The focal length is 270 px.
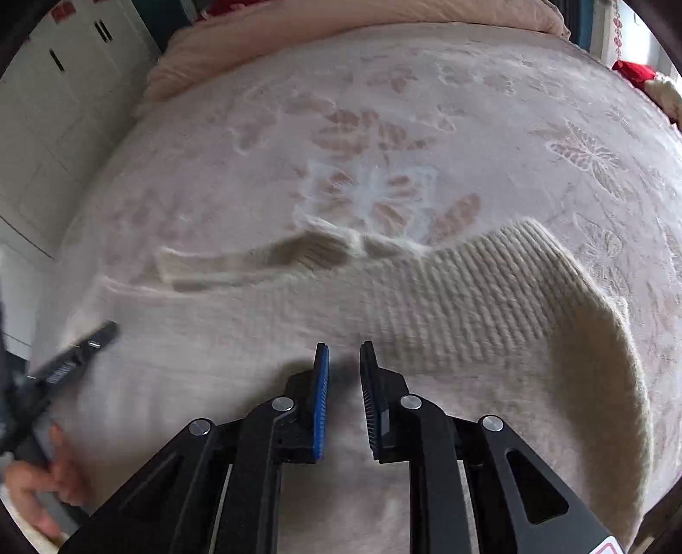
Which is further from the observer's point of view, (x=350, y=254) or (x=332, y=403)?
(x=350, y=254)

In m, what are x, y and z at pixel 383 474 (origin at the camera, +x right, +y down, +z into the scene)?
(0.020, 0.091, 0.099)

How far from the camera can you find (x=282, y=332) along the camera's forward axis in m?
0.147

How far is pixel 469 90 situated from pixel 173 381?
16.63 inches

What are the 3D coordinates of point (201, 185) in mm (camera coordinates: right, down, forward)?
(-158, -105, 265)

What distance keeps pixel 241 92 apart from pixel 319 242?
45.6cm

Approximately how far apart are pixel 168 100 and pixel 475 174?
0.964 metres

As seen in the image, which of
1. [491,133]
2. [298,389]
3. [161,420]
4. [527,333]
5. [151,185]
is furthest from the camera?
[151,185]

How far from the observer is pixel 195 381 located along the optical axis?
0.142 meters

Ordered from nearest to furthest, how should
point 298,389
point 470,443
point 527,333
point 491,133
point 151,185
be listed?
point 470,443, point 298,389, point 527,333, point 491,133, point 151,185

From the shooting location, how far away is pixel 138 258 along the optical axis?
23.9 centimetres

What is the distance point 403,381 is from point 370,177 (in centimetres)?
16.3

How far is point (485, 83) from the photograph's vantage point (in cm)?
25.8

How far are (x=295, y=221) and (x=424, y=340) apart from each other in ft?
0.419

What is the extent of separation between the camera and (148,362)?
15.7 cm

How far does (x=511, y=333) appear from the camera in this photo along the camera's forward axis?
0.110 m

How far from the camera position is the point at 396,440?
0.217 feet

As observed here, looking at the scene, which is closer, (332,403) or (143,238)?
(332,403)

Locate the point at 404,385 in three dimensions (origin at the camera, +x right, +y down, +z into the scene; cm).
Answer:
(2.2, 3.7, 8.6)

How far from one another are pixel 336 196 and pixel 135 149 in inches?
23.88

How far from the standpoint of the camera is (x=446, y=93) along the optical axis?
0.253 metres

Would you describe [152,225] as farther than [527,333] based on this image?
Yes

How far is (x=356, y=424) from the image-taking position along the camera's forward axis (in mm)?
112
